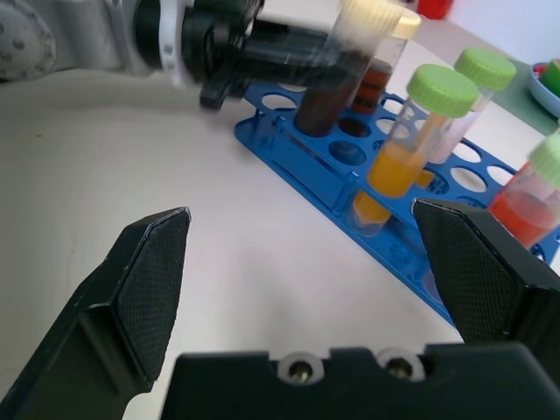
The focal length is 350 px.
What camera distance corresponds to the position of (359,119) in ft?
0.914

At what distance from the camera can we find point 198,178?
25.4 centimetres

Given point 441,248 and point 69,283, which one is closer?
point 441,248

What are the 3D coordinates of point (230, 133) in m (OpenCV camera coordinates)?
(-0.039, -0.064, 0.297)

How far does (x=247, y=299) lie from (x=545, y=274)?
157mm

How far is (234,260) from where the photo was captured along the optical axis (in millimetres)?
215

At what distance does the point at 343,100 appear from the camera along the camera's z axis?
23.3cm

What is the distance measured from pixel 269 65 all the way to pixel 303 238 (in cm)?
11.3

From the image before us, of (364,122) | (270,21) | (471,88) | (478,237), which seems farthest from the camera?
(364,122)

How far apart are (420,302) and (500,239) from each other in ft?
0.563

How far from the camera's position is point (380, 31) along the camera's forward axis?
0.198 metres

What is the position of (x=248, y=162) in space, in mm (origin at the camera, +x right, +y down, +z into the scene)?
(-22, -37, 279)

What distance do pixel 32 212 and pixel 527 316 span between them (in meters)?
0.241

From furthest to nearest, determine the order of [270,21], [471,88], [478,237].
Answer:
[270,21] → [471,88] → [478,237]

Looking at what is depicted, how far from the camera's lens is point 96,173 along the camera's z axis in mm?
235

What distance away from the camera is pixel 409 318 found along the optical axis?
0.710 ft

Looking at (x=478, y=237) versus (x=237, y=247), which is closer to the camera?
(x=478, y=237)

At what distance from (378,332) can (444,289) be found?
0.130m

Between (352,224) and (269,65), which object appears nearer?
(269,65)

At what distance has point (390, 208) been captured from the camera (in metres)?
0.215

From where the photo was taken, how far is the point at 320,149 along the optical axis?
9.48 inches

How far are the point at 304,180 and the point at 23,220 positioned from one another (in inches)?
7.20

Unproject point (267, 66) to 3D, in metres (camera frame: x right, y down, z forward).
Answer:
(-0.005, -0.083, 0.204)
